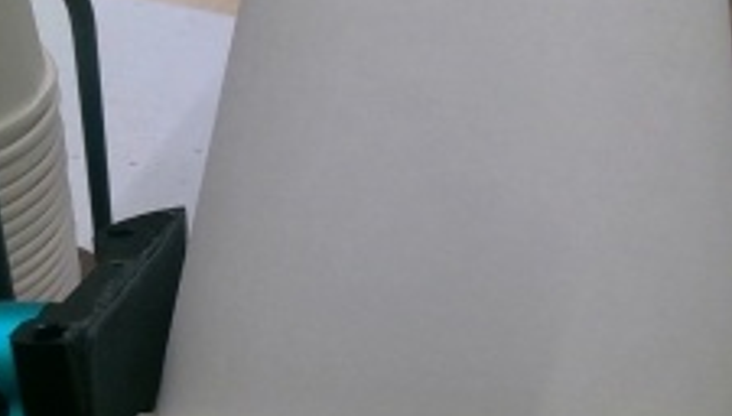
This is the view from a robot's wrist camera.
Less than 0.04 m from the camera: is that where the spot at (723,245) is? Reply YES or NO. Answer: NO
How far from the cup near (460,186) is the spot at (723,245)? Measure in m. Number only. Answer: 0.028
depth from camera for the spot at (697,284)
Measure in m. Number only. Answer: 0.068
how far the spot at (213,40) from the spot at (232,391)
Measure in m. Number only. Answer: 0.417
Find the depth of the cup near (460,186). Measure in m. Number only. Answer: 0.066
